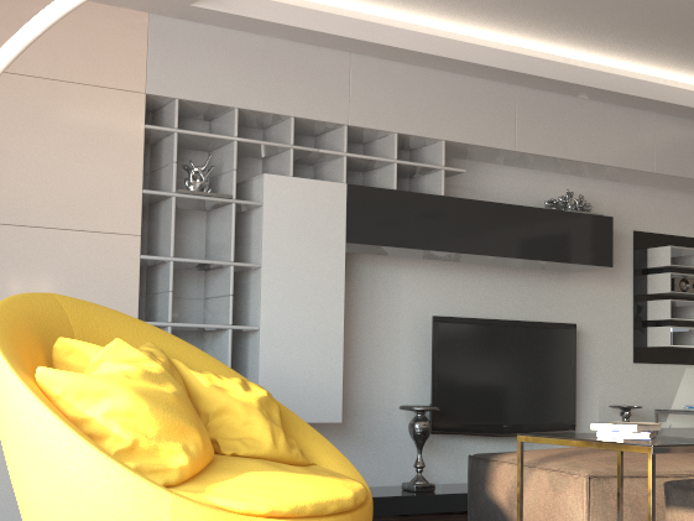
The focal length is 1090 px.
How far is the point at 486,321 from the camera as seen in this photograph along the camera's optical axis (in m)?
6.56

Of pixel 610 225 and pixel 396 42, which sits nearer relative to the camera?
pixel 396 42

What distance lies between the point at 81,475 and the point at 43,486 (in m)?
0.16

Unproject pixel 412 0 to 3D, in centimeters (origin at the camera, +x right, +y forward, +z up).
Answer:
(34, 569, 134)

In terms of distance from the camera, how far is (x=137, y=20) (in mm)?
5384

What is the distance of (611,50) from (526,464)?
288 centimetres

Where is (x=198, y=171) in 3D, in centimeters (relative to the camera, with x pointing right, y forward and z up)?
(-75, 554, 45)

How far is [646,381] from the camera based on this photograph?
7360mm

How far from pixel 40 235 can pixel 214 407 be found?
174 centimetres

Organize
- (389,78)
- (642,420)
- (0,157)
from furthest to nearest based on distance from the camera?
(642,420) → (389,78) → (0,157)

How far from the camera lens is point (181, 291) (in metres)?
5.75

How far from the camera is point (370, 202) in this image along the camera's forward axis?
234 inches

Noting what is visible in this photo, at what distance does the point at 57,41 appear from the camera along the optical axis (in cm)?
518

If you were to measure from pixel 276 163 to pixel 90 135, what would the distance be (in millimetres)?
1069

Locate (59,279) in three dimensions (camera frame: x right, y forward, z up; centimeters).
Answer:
(-133, 508, -9)

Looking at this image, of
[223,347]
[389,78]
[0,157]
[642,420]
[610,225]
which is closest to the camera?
[0,157]

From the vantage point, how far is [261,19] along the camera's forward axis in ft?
18.0

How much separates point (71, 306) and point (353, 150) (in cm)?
283

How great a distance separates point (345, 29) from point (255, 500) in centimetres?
328

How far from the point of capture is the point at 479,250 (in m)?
6.28

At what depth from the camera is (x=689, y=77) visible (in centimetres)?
693

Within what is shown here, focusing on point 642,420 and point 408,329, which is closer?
point 408,329
